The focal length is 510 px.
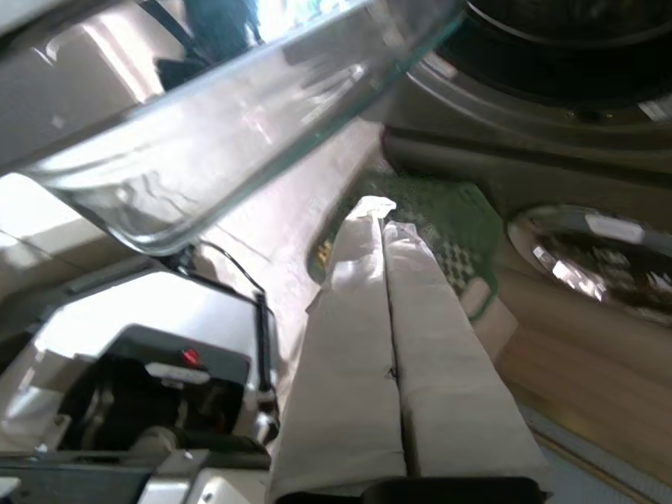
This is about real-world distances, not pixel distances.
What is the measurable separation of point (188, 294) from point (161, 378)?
15.5 centimetres

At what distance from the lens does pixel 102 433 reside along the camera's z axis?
0.81m

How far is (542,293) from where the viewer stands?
1.76 meters

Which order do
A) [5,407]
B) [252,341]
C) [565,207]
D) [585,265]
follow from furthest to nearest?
1. [585,265]
2. [565,207]
3. [252,341]
4. [5,407]

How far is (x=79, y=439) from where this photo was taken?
0.79 metres

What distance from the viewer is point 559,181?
0.99 m

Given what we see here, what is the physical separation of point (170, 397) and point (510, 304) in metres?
1.36

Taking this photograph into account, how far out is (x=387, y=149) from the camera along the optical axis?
1327 millimetres

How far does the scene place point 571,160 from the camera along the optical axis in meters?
0.92

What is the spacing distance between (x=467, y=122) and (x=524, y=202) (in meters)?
0.25

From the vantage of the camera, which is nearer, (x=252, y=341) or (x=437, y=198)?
(x=252, y=341)

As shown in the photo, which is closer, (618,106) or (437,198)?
(618,106)

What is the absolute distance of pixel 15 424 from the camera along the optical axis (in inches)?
27.41

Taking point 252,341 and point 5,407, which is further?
point 252,341

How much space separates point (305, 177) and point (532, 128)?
52.2 centimetres

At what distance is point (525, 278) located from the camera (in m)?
1.74

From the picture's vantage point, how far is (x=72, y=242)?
926 millimetres

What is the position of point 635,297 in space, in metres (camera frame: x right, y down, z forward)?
(0.732, 0.113, 1.238)

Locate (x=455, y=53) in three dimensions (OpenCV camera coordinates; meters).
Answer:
(0.197, -0.331, 0.847)

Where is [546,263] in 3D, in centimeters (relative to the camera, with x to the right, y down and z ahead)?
(56.9, 3.2, 137.6)

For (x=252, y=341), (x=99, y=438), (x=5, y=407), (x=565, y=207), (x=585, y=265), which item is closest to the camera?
(x=5, y=407)

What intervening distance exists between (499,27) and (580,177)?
0.31 metres

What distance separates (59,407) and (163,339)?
173 millimetres
